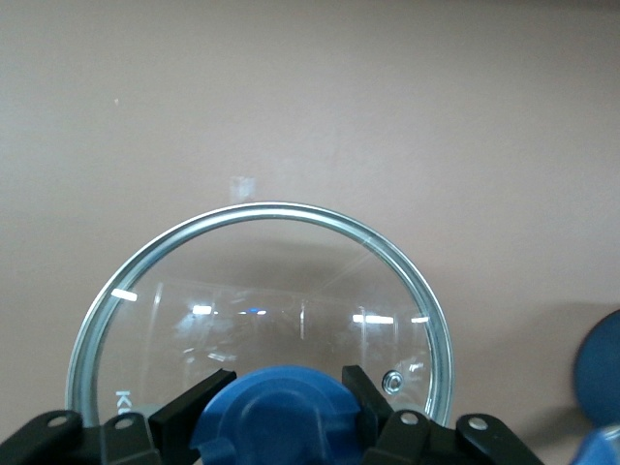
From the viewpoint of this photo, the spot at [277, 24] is 37 centimeters away.
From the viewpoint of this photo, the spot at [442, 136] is 38 centimeters away.
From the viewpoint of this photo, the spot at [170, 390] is 33 centimeters away.
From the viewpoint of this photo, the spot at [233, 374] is 15 centimeters away.
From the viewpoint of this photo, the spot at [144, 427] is 10 centimeters away.
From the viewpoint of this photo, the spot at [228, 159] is 38 centimeters away.
